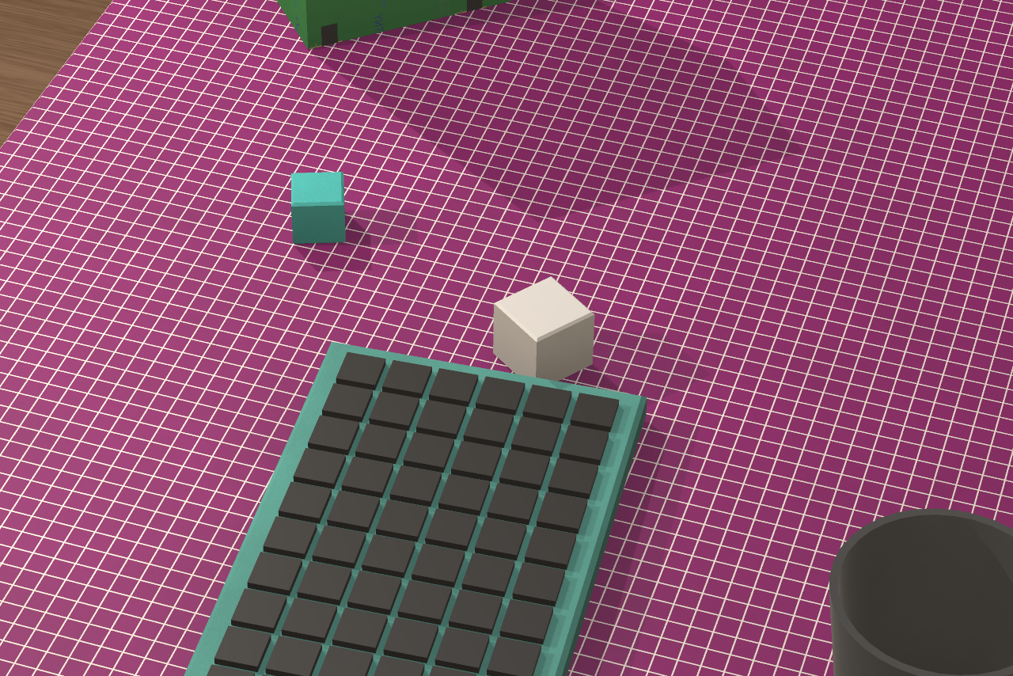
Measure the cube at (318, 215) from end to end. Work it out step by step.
Real span ≈ 3.0 cm
Edge pixels: (317, 173), (319, 242)
Span in the image = sqrt((319 - 317)^2 + (242 - 173)^2) = 69 px
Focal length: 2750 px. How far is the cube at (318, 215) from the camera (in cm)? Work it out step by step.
Depth = focal length * real span / span in the image = 2750 * 3.0 / 69 = 119.6 cm
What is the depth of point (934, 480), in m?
1.073
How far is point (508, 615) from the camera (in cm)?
99.4
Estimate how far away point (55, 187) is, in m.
1.203
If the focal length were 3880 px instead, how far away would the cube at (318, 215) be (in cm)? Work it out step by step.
Depth = focal length * real span / span in the image = 3880 * 3.0 / 69 = 168.7 cm
